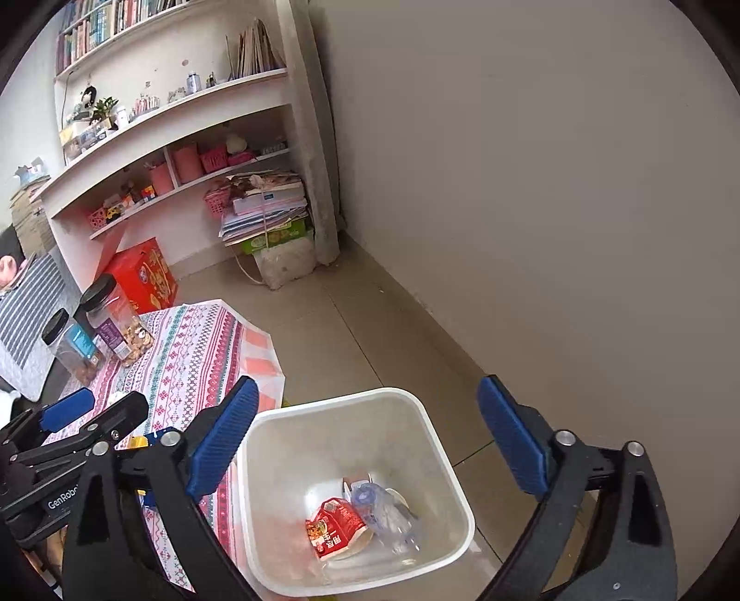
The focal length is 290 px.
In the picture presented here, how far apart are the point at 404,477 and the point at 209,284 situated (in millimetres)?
1127

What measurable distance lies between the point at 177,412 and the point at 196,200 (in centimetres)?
109.8

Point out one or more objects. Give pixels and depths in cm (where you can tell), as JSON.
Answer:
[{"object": "red snack wrapper", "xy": [336, 527], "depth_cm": 34.1}, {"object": "white trash bin", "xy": [440, 456], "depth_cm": 26.5}, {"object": "clear plastic bottle", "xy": [386, 513]}]

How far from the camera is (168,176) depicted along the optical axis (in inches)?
33.30

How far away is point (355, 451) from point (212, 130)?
1.271m

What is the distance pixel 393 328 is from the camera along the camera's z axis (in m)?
0.797

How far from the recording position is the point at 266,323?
2.865 ft

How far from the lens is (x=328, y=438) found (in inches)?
14.02

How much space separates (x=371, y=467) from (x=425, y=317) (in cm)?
40.0

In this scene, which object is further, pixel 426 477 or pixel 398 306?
pixel 398 306

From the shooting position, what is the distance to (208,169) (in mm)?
920

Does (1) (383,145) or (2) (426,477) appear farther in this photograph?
(1) (383,145)

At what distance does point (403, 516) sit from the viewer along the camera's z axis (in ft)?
1.173

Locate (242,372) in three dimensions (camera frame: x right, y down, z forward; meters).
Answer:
(-0.221, 0.122, 0.447)

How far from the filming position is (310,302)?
3.071 ft

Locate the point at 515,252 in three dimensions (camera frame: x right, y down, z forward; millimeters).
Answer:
(217, -74, 384)

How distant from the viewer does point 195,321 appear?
0.500m

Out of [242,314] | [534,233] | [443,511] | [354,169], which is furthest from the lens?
[242,314]
